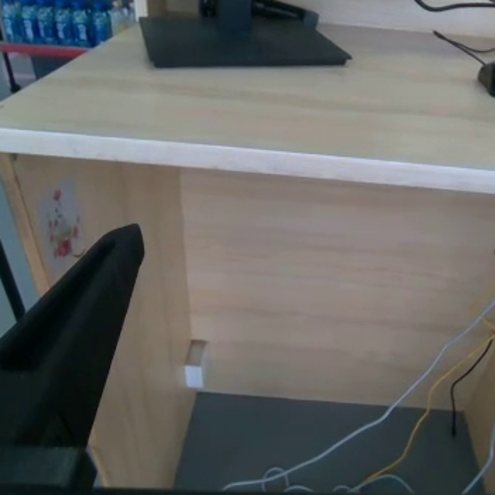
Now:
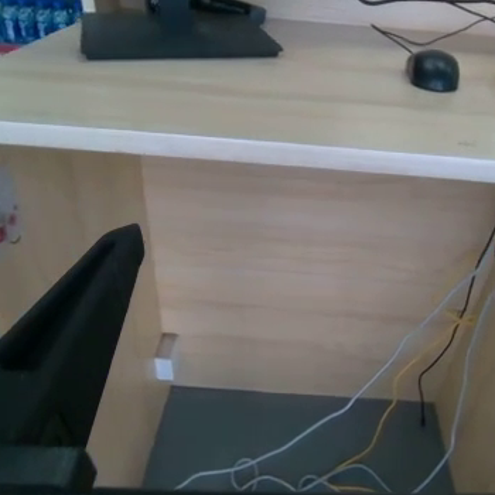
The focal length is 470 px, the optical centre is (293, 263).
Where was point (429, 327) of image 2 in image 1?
[464, 336]
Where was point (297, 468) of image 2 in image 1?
[329, 479]
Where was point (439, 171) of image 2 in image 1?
out of view
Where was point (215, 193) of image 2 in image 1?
[254, 199]
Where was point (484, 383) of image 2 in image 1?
out of view
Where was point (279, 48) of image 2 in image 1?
[347, 56]
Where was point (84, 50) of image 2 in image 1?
[151, 57]
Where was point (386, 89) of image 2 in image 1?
[468, 101]
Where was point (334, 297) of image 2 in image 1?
[369, 305]
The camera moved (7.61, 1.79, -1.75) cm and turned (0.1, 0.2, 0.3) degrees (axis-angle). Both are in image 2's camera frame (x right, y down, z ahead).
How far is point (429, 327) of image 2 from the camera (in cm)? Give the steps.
Same point in image 1: (464, 336)
Lens distortion: small
With the camera's turn undone = (464, 336) rotated by (-0.1, -0.2, -0.3) degrees = (463, 336)
Parallax in x = 463 - 429 = 34 px
Pixels from centre = 463 - 293 = 170 px
Depth = (focal length * move right - pixels from centre * move ahead) / parallax = (470 * 7.61 - 170 * (-1.75)) / 34 = (3576.7 - (-297.5)) / 34 = 3874.2 / 34 = 113.9 cm
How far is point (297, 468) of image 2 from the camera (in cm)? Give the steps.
Same point in image 1: (329, 479)
Lens distortion: small
With the camera's turn undone = (329, 479) rotated by (-0.1, -0.2, -0.3) degrees = (329, 480)
Parallax in x = 329 - 297 = 32 px
Pixels from centre = 329 - 293 = 36 px
Depth = (focal length * move right - pixels from centre * move ahead) / parallax = (470 * 7.61 - 36 * (-1.75)) / 32 = (3576.7 - (-63)) / 32 = 3639.7 / 32 = 113.7 cm
